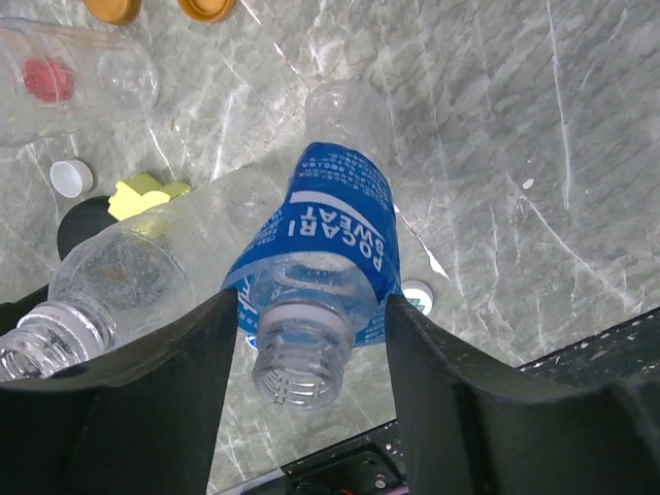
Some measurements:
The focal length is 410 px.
Question: Facing the lens head-on, would the white cap at pixel (72, 177) be off to your left or right?
Answer: right

Question: If this photo were flipped top-to-bottom, which side of the blue-labelled bottle at pixel (315, 277) would the white cap at pixel (72, 177) be on: left or right?
Answer: left

Question: In pixel coordinates where y counts downward from the top row, which of the blue-labelled bottle at pixel (315, 277) or the white cap at pixel (72, 177) has the larger y value?
Answer: the blue-labelled bottle

